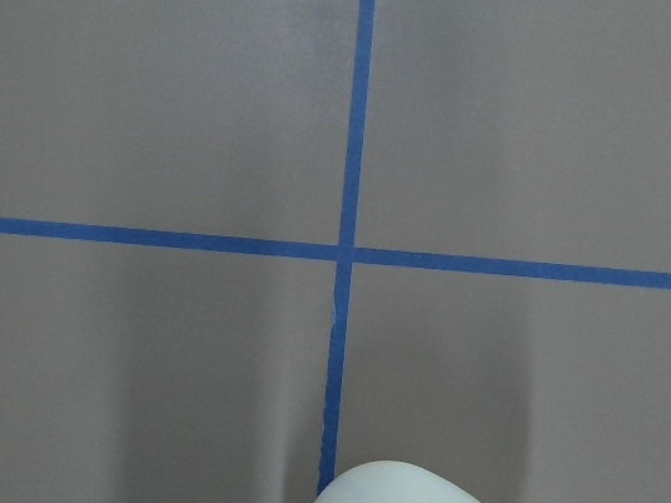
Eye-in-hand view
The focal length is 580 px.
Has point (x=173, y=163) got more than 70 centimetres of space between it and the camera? Nope.
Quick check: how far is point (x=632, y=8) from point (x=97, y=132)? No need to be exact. 36 centimetres.
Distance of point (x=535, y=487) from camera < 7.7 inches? Nope.
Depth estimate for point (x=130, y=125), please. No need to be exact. 37 centimetres.
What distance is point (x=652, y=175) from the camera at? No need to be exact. 38 centimetres.
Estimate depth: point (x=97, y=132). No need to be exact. 37 centimetres.
